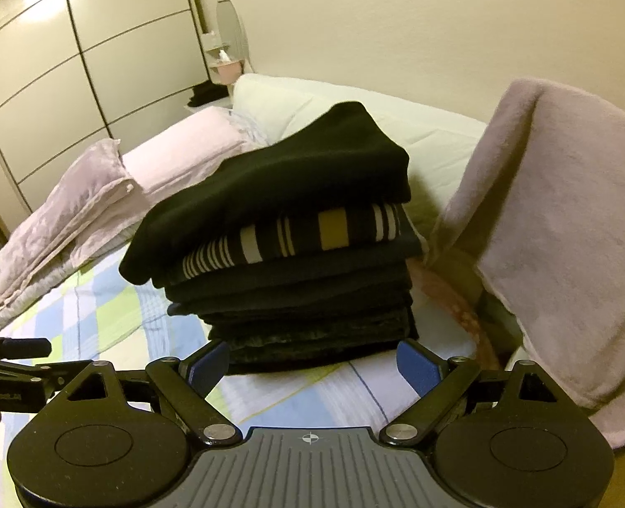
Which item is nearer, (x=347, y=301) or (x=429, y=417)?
(x=429, y=417)

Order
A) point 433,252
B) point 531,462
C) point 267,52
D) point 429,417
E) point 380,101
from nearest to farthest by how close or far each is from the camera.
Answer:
point 531,462
point 429,417
point 433,252
point 380,101
point 267,52

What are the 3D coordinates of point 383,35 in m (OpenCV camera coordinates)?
(0.189, -0.571, 0.654)

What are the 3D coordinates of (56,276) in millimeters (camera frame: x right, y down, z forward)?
(-856, 66, 787)

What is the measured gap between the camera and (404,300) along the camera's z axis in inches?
17.64

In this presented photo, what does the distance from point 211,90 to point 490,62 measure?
149.1 centimetres

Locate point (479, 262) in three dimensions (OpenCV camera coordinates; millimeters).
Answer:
(280, 12, 472)

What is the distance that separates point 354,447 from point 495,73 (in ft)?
2.22

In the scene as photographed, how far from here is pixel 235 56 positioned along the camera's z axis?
1369 millimetres

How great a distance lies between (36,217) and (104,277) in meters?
0.41

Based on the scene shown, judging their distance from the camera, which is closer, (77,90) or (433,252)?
(433,252)

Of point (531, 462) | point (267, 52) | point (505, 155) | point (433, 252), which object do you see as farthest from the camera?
point (267, 52)

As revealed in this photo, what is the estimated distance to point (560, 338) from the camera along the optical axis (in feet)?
1.00

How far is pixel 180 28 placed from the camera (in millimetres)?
1399

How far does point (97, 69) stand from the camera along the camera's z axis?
4.150 feet

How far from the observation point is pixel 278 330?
17.85 inches

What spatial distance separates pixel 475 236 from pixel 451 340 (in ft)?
0.64

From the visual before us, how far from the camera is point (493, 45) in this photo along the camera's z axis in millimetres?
434

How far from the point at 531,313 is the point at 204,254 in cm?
44.6

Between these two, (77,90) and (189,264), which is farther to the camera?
(77,90)

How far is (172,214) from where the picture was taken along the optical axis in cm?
34.4

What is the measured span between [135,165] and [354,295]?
90.0 centimetres

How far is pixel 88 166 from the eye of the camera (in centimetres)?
80.4
